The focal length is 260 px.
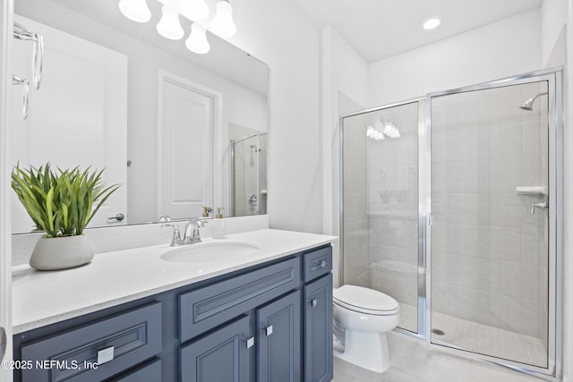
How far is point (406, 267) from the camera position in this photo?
2.21 m

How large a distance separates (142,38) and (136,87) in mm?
249

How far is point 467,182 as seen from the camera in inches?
81.8

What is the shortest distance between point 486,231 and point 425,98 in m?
1.15

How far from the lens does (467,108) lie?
2016 millimetres

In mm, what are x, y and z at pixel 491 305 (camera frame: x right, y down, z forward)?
(1608, 897, 2061)

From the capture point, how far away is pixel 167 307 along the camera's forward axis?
767 mm

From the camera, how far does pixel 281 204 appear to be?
1.98 meters

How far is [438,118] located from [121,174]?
2.15 metres

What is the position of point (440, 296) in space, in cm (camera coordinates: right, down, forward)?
(123, 84, 210)

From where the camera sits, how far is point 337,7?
83.9 inches

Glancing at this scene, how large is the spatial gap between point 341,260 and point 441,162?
1.17 m

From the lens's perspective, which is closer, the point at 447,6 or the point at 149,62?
the point at 149,62

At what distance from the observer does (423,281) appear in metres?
2.05

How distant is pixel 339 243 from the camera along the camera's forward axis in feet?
7.91

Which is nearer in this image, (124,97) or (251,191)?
(124,97)

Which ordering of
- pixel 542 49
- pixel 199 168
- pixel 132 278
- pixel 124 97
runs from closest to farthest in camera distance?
pixel 132 278
pixel 124 97
pixel 199 168
pixel 542 49

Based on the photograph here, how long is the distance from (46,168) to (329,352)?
1.56 m

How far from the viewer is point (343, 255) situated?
7.93 ft

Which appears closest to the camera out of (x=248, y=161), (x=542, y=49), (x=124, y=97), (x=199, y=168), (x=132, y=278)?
(x=132, y=278)

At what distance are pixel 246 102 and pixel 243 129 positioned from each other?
7.3 inches

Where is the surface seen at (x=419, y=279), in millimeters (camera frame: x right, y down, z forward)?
(1056, 704, 2092)
